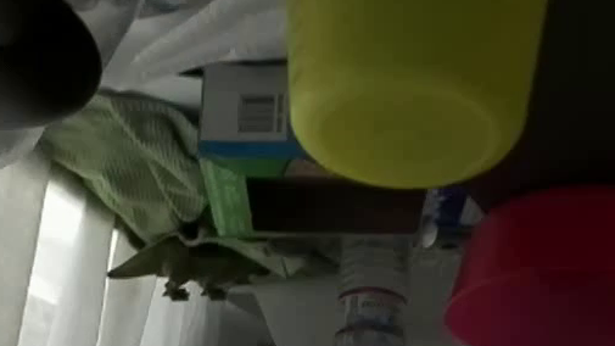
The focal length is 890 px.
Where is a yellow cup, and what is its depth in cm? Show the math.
Location: (420, 29)
Opposite edges: (288, 23), (543, 23)
Span in the image = 543 - 288 = 255 px
Actual span ≈ 6.0 cm
Depth = focal length × actual span / span in the image = 890 × 6.0 / 255 = 20.9 cm
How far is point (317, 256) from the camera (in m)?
0.84
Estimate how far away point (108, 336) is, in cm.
90.3
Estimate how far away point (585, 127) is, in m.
0.34
